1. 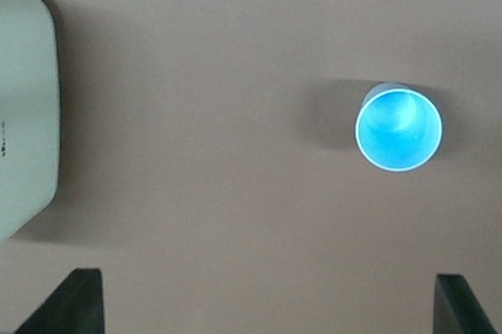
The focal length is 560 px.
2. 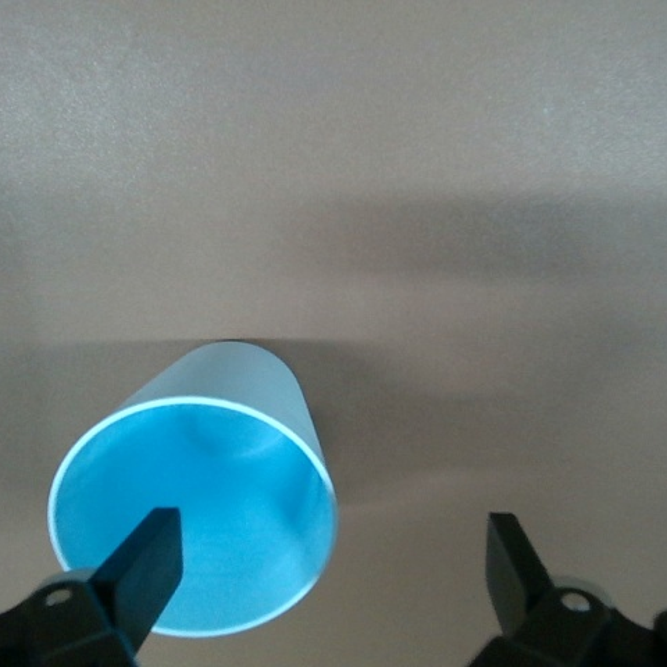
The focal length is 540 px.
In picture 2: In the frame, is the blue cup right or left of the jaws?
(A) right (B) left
(B)
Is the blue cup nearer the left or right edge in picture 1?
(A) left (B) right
(B)
